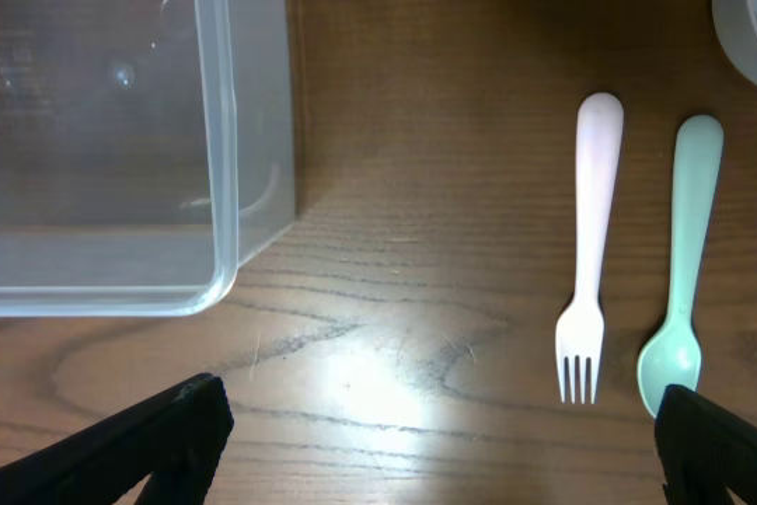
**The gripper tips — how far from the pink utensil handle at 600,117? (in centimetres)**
17.8 cm

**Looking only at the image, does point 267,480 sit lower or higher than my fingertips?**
lower

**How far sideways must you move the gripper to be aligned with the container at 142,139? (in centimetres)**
left: 15.5 cm

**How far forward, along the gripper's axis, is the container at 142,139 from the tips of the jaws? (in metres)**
0.166 m

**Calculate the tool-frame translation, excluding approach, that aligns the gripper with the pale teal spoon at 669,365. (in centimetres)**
right: 12.5 cm, down: 8.7 cm

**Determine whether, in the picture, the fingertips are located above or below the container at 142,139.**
below

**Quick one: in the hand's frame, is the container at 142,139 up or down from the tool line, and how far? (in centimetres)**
up: 2.6 cm

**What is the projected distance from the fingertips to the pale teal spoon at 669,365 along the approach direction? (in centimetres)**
12.6 cm

